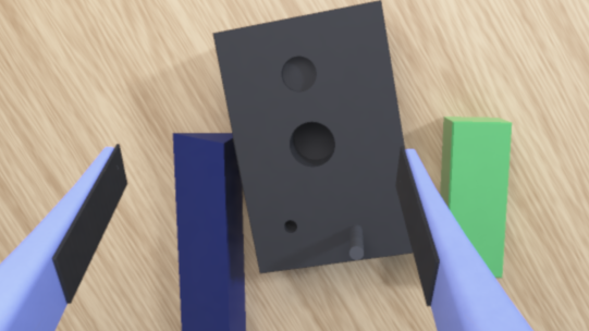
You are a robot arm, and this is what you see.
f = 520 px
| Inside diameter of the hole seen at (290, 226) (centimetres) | 0.6 |
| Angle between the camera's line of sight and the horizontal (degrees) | 77 |
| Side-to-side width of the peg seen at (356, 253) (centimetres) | 0.6 |
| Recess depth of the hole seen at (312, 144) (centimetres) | 1.9 |
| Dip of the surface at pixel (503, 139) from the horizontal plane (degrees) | 1 |
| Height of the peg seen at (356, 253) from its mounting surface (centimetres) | 2.9 |
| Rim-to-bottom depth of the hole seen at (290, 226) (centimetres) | 1.0 |
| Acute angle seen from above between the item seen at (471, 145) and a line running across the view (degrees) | 90 |
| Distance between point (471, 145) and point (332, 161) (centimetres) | 6.9 |
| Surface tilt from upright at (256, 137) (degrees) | 90 |
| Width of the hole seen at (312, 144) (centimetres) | 2.1 |
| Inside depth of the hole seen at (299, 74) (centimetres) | 0.5 |
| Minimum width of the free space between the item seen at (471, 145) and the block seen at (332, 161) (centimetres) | 1.5 |
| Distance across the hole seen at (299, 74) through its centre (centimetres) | 1.6 |
